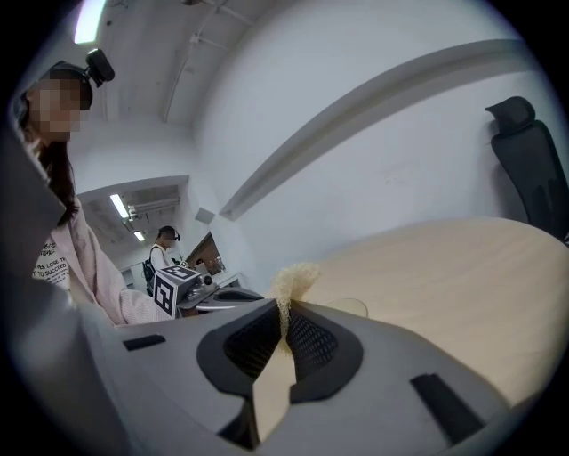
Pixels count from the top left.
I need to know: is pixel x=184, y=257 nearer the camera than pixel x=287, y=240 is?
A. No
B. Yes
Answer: A
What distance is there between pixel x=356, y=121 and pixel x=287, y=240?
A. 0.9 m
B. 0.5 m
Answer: A
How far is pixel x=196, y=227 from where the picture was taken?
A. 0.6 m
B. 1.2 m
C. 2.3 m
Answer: C
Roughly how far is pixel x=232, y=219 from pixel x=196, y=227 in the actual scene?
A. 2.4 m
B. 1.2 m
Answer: B
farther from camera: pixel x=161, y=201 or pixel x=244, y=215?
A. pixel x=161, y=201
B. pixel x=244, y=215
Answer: A
